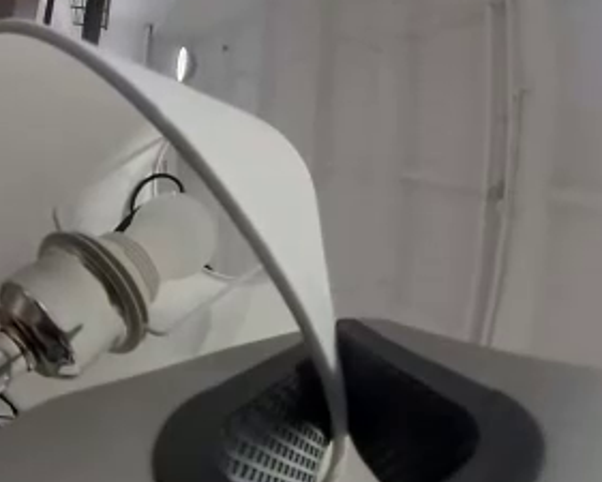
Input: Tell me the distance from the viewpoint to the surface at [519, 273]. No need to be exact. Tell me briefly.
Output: Close to 7 ft.
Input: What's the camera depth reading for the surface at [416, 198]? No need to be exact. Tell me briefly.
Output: 9 ft.
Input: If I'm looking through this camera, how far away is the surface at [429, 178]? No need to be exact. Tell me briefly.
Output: Estimated at 8 ft.
